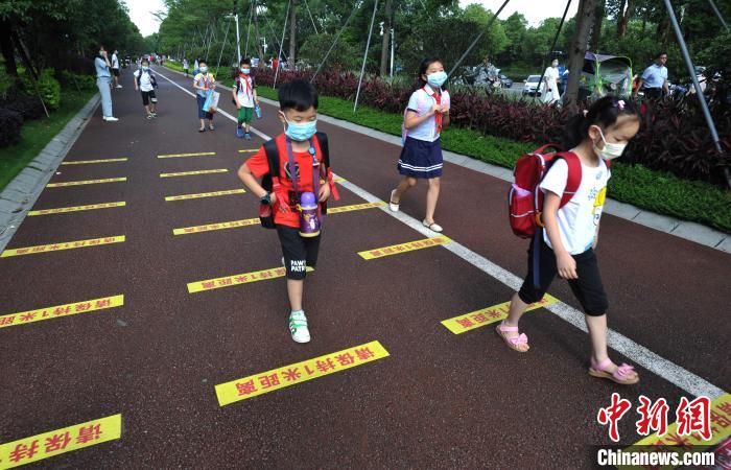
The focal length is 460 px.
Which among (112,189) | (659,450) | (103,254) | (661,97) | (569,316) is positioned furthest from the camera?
(661,97)

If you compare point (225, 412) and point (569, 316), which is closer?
point (225, 412)

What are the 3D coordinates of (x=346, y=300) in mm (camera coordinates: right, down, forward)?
(-162, 547, 3842)

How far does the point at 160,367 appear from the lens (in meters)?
2.94

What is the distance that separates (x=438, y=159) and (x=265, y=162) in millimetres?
2768

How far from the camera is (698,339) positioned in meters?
3.36

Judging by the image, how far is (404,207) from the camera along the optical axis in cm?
630

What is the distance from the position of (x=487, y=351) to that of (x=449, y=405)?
65 centimetres

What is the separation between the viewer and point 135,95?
24375mm

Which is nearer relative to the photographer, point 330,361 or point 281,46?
point 330,361

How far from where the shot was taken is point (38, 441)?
2.38 metres

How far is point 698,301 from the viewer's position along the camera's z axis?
3922mm

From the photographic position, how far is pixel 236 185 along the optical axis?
7.37 metres

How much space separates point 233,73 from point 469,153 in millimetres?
29778

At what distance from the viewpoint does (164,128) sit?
13070 mm

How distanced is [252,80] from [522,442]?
1060 cm

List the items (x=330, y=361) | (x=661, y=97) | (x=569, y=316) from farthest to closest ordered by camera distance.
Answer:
(x=661, y=97) > (x=569, y=316) > (x=330, y=361)

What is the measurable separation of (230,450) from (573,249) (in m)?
2.16

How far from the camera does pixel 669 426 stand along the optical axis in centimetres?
256

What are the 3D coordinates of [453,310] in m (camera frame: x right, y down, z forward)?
(0.71, 0.61, 3.70)

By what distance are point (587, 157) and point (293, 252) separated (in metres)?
1.88

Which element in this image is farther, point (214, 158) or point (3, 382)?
point (214, 158)

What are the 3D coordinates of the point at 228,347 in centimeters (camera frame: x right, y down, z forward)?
(-95, 78, 317)
